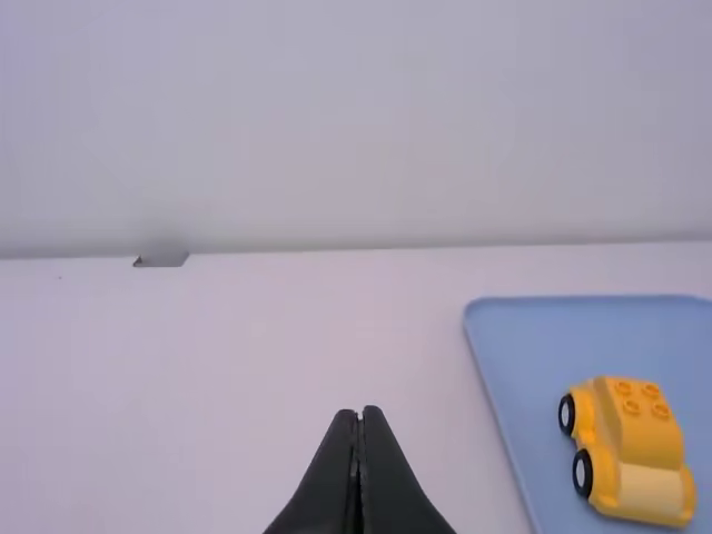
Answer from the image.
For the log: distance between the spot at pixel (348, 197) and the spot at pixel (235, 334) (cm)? Straight line: 23.8cm.
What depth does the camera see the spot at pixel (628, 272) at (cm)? Around 52.5cm.
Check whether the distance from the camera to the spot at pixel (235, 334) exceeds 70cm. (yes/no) no
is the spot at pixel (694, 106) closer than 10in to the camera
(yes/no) no
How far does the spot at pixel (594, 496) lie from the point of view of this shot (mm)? That's 263mm.
